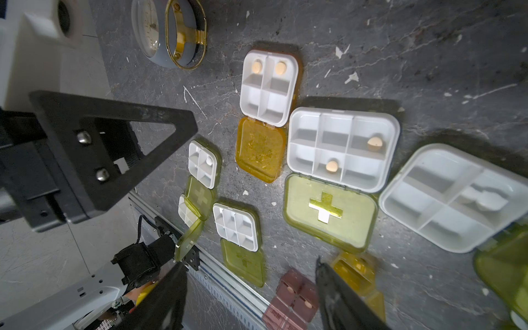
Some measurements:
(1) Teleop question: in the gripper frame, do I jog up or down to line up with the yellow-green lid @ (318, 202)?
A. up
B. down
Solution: B
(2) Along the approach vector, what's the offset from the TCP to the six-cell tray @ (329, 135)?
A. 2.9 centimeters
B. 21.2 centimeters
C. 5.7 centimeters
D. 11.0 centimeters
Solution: D
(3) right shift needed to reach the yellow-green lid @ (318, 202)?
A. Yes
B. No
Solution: A
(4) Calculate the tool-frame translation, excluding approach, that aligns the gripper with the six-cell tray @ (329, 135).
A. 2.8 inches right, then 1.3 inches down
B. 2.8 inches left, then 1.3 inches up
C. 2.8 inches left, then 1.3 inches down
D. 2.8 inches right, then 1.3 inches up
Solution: D
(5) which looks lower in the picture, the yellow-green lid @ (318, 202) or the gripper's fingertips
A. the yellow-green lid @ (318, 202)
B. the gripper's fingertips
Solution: B
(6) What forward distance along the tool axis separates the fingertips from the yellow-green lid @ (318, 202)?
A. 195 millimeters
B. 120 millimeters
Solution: B
